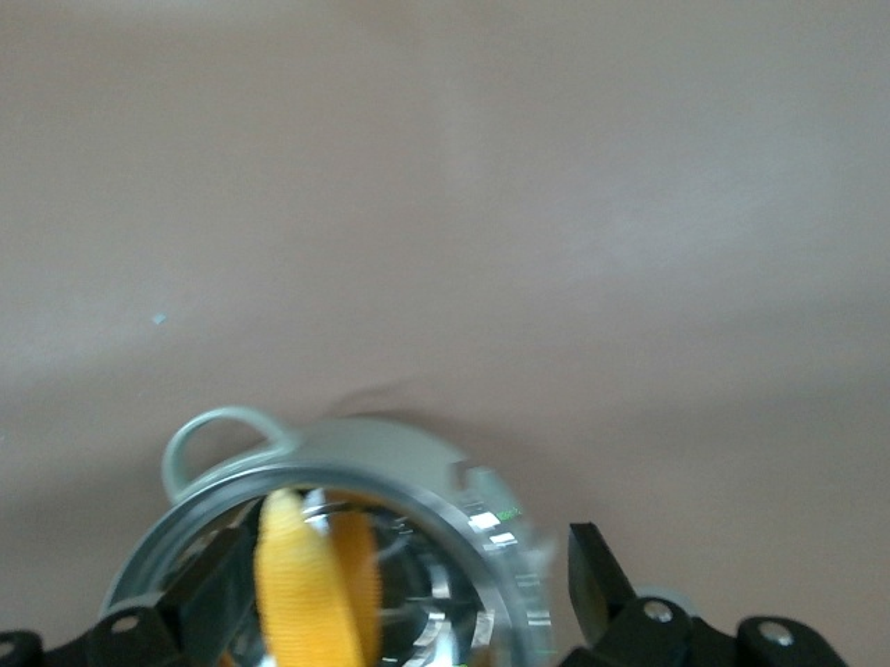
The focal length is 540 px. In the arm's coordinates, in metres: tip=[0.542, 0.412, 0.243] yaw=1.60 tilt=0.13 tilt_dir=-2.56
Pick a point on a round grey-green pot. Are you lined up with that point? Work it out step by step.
Round grey-green pot: pixel (403, 466)
Going straight down, the gripper lands at: (453, 413)
Error right in the picture: about -0.022 m
Error up in the picture: about -0.013 m
Picture right, in the arm's axes = (cos(yaw), sin(yaw)) = (cos(1.60), sin(1.60)) = (-0.029, 1.000)
Picture up, in the arm's axes = (-sin(yaw), cos(yaw)) = (-1.000, -0.029)
Move = error right * picture right + error up * picture up = -0.022 * (-0.029, 1.000) + (-0.013) * (-1.000, -0.029) = (0.014, -0.022) m
Target = tip + move = (0.542, 0.412) + (0.014, -0.022) = (0.556, 0.390) m
Distance to move = sqrt(0.014^2 + (-0.022)^2) = 0.026 m
Lined up (within 0.02 m)? 0.026 >= 0.02, so no
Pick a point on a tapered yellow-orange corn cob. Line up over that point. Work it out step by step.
Tapered yellow-orange corn cob: pixel (299, 598)
Going straight down, the gripper lands at: (453, 413)
Error right in the picture: about -0.067 m
Error up in the picture: about -0.065 m
Picture right, in the arm's axes = (cos(yaw), sin(yaw)) = (cos(1.60), sin(1.60)) = (-0.029, 1.000)
Picture up, in the arm's axes = (-sin(yaw), cos(yaw)) = (-1.000, -0.029)
Move = error right * picture right + error up * picture up = -0.067 * (-0.029, 1.000) + (-0.065) * (-1.000, -0.029) = (0.067, -0.065) m
Target = tip + move = (0.542, 0.412) + (0.067, -0.065) = (0.609, 0.347) m
Distance to move = sqrt(0.067^2 + (-0.065)^2) = 0.093 m
Lined up already (within 0.02 m)? 0.093 >= 0.02, so no
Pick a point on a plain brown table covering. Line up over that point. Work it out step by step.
Plain brown table covering: pixel (445, 181)
Going straight down, the gripper lands at: (453, 413)
Error right in the picture: about -0.003 m
Error up in the picture: about 0.173 m
Picture right, in the arm's axes = (cos(yaw), sin(yaw)) = (cos(1.60), sin(1.60)) = (-0.029, 1.000)
Picture up, in the arm's axes = (-sin(yaw), cos(yaw)) = (-1.000, -0.029)
Move = error right * picture right + error up * picture up = -0.003 * (-0.029, 1.000) + 0.173 * (-1.000, -0.029) = (-0.173, -0.008) m
Target = tip + move = (0.542, 0.412) + (-0.173, -0.008) = (0.369, 0.404) m
Distance to move = sqrt((-0.173)^2 + (-0.008)^2) = 0.173 m
Lined up already (within 0.02 m)? 0.173 >= 0.02, so no
